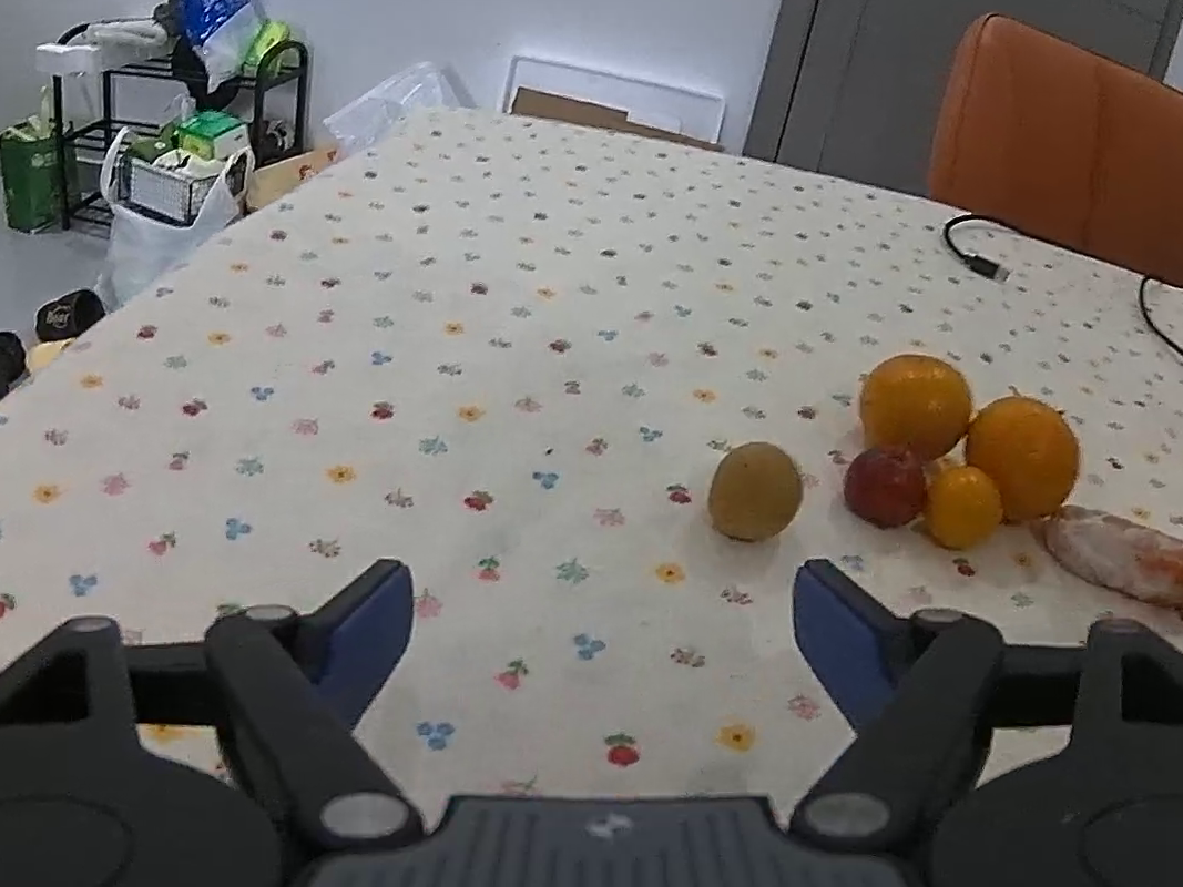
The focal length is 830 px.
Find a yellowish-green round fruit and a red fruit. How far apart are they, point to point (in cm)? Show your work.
Yellowish-green round fruit: pixel (755, 491), depth ≈ 21.4 cm
Red fruit: pixel (884, 481), depth ≈ 23.1 cm
Difference in the image plane ≈ 4.2 cm
Depth difference = 23.1 - 21.4 = 1.7 cm
Distance = √(difference in the image plane² + depth difference²) = √(4.2² + 1.7²) = 4.5 cm
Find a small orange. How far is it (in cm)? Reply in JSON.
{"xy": [915, 401], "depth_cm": 25.2}
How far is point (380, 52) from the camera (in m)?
1.71
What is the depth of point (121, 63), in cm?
155.5
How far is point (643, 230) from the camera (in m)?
0.40
